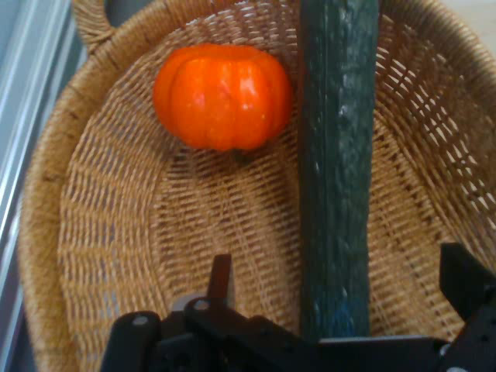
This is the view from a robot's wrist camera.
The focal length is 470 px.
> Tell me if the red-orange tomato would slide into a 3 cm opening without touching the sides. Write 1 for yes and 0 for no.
0
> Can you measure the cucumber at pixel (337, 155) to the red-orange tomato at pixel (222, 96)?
7.1 cm
